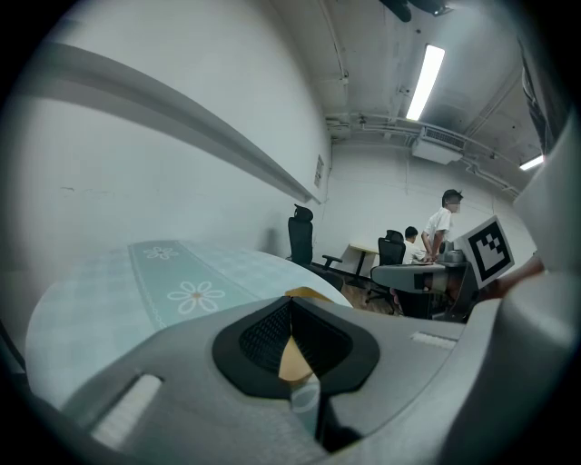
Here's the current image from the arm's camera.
Find the depth of point <380, 206>.
Answer: 2.62 m.
Which is the more distant of point <296, 252> and point <287, 187>?
Answer: Point <287, 187>.
How much larger is the depth of point <327, 146> than that of point <244, 158>?
Answer: 1.63 m.
I need to know if point <328, 184> is closer than 1 m to the camera.
Answer: Nope.
Compute the depth of point <171, 230> in camera coordinates.
Answer: 0.66 m.
Find the real distance, not the image one, between point <327, 146> and point <328, 184>.
Answer: 0.87 m.
